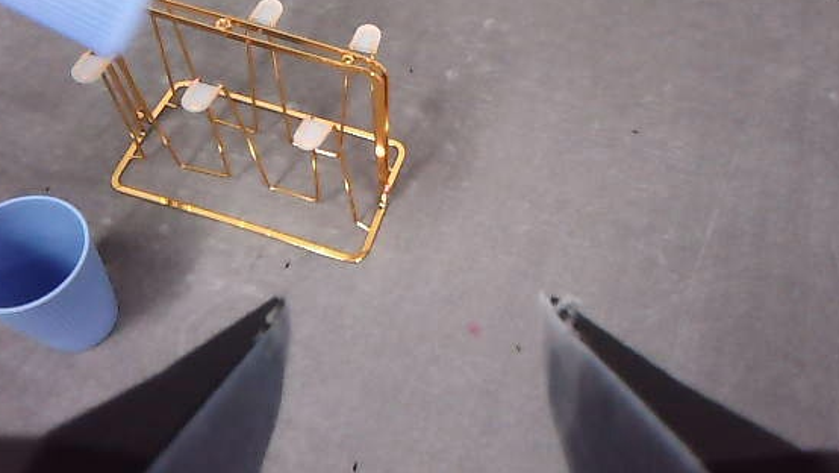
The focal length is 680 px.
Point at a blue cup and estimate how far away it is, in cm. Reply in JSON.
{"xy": [24, 264], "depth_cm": 48.4}
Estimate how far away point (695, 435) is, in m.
0.084
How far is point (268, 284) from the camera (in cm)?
53.8
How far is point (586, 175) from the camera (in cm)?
61.4
